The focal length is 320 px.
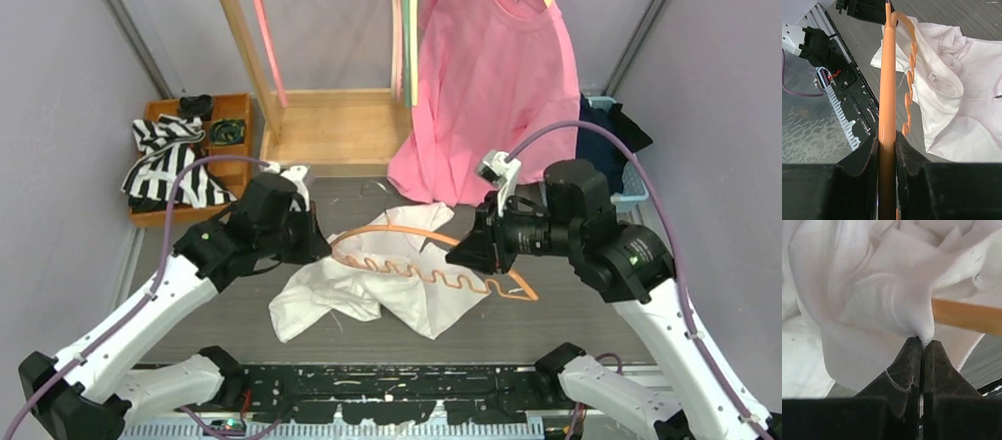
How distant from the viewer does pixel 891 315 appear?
0.503ft

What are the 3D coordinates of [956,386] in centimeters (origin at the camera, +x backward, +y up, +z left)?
(-8.9, -1.6, -1.8)

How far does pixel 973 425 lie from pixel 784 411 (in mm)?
20

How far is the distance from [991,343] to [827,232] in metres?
0.24

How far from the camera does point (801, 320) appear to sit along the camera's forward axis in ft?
0.97

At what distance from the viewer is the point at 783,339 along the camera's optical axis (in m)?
0.29

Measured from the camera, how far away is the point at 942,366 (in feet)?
0.35

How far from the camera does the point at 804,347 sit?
305mm

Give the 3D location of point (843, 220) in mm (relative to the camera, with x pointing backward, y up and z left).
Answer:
(-214, 74, 33)

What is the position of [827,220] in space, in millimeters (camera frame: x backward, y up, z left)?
(-221, 76, 44)

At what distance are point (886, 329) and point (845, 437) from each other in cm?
12.6

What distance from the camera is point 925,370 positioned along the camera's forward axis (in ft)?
0.34

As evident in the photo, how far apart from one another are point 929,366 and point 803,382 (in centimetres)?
23.3

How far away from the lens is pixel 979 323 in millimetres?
141

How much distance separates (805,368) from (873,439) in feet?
0.95

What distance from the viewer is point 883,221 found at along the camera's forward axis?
0.27 m

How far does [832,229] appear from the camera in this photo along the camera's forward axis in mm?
219

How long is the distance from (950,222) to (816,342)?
0.576 feet
